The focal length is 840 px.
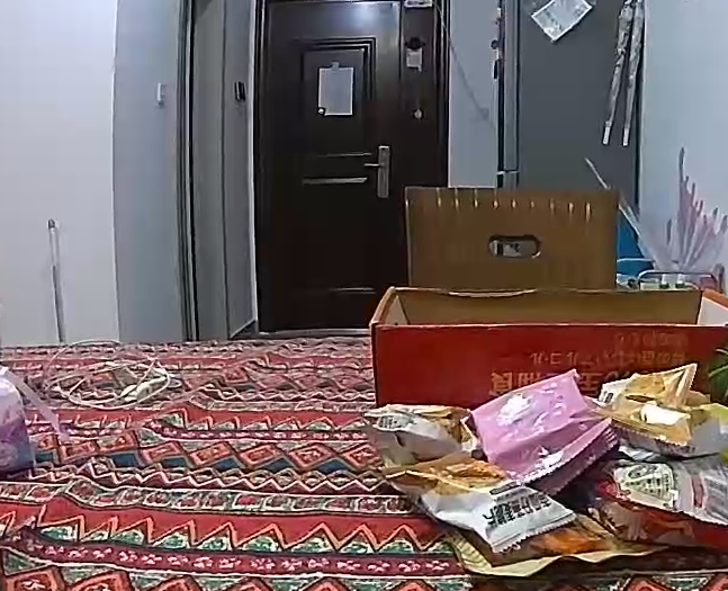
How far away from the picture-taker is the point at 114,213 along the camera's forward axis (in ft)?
9.84

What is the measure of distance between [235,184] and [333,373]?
4.19m

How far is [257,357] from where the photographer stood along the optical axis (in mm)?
867

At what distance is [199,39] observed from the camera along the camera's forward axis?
4.29m

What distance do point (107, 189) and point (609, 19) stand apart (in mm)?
2060

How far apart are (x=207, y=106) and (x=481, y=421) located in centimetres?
416.9

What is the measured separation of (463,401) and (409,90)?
4588 mm

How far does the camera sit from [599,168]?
10.855 feet

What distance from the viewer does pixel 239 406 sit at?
2.240 feet

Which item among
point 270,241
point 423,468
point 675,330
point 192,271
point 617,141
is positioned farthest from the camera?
point 270,241

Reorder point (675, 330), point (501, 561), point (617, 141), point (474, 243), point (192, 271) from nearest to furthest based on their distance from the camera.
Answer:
point (501, 561) < point (675, 330) < point (474, 243) < point (617, 141) < point (192, 271)

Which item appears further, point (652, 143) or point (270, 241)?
point (270, 241)

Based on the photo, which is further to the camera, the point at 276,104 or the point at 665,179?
the point at 276,104

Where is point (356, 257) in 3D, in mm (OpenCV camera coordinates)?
(-51, -234, 5154)

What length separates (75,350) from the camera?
0.94m

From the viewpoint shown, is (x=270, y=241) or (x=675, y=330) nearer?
(x=675, y=330)

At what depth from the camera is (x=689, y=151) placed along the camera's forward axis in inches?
102.45

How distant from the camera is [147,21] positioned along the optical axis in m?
3.27

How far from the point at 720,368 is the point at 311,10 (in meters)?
4.78

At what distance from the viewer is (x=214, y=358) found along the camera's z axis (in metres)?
0.87

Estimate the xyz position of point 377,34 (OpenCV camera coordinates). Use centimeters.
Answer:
(4.1, -159.6, 499.5)

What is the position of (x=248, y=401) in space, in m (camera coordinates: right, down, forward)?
(-0.097, 0.086, 0.693)

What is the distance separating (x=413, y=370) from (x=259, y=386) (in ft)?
0.59
